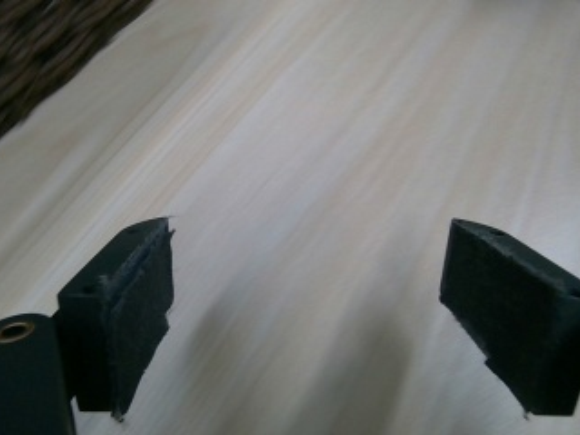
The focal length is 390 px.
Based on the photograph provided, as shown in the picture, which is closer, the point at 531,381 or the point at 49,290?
the point at 531,381

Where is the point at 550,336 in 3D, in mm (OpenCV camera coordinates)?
(44, 20, 68)

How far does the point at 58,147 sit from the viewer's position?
0.147m

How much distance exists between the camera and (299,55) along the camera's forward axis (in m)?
0.175

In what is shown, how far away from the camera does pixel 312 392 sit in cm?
11.0

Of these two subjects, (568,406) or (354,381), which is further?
(354,381)

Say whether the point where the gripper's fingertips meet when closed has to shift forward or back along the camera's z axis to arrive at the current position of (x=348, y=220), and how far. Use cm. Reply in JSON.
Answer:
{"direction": "forward", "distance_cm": 2.3}

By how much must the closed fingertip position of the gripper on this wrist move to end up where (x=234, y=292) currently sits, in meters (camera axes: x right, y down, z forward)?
(-0.022, 0.016, 0.009)

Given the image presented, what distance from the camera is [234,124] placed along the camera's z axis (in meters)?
0.155

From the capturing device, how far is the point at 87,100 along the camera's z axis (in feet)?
0.519

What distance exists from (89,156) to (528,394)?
0.492 feet

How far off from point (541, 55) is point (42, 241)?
217 mm

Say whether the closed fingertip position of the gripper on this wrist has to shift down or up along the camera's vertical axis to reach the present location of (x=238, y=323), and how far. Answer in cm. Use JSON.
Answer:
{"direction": "down", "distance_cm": 2.5}

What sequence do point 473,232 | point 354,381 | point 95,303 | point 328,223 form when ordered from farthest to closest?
point 328,223 > point 354,381 > point 473,232 > point 95,303

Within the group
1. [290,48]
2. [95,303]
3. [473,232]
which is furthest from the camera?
[290,48]

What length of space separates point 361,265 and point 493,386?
50 mm

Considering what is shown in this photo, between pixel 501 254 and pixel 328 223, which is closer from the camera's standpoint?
pixel 501 254

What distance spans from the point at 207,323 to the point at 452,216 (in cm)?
9.0

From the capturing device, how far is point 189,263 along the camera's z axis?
0.127 metres

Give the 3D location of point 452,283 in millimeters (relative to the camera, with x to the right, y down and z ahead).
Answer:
(38, 16, 94)

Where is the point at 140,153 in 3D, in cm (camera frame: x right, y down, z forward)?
(-5.7, -2.4, 14.7)

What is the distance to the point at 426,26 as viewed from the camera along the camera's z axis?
0.186 metres

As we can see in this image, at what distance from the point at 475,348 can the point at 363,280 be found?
0.124 ft

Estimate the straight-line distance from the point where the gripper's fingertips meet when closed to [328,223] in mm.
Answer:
24

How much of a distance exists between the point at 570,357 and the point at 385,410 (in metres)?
0.055

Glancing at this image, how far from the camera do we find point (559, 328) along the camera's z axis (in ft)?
0.220

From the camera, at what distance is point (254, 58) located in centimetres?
17.3
